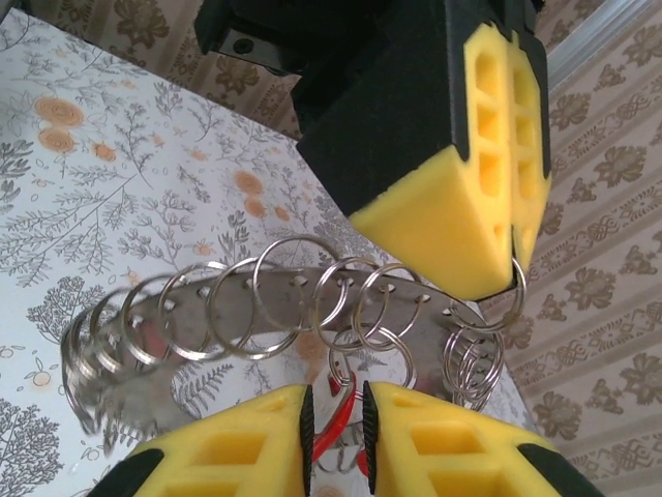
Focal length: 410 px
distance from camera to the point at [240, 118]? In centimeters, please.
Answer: 58.0 cm or so.
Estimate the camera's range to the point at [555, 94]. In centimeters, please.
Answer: 73.0 cm.
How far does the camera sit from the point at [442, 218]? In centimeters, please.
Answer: Around 9.2 cm.
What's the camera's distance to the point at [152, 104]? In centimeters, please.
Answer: Its depth is about 47.8 cm.
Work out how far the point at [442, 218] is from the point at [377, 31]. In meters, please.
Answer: My estimate is 0.052 m.
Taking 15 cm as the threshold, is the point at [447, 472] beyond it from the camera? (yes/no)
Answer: No
